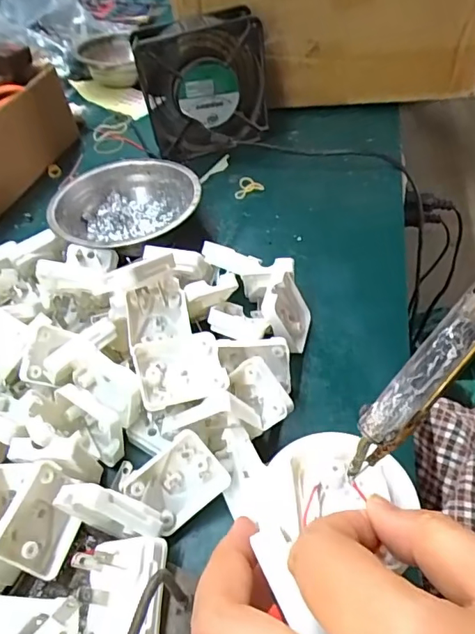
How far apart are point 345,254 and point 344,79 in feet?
0.764

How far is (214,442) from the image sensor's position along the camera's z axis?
0.298 metres

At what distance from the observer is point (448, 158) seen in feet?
5.991

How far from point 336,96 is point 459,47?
0.126 m

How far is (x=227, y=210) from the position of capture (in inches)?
17.82

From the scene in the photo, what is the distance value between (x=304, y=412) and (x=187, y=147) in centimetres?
32.4

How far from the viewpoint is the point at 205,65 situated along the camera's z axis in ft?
1.516

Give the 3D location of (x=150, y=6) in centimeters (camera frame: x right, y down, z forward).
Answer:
(-14.1, -50.6, 80.7)

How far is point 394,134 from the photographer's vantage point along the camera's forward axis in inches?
20.60

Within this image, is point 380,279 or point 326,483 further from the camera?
point 380,279

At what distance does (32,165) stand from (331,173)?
0.320 metres

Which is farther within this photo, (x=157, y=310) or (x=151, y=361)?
(x=157, y=310)

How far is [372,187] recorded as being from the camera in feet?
1.503

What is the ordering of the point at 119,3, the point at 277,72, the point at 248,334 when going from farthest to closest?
the point at 119,3, the point at 277,72, the point at 248,334

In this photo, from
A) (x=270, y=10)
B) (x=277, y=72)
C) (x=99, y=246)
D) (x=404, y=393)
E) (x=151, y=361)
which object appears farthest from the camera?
(x=277, y=72)

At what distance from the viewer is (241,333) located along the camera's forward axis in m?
0.315

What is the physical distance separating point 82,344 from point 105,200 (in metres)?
0.213

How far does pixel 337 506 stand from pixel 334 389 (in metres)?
0.119

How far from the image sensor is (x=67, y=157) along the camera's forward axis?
554 millimetres

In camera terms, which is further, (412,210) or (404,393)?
(412,210)

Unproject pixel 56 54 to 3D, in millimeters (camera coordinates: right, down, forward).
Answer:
(-237, -342, 646)

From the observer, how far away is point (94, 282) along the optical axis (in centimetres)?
34.5

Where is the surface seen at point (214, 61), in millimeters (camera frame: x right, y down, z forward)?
(-22, -238, 462)
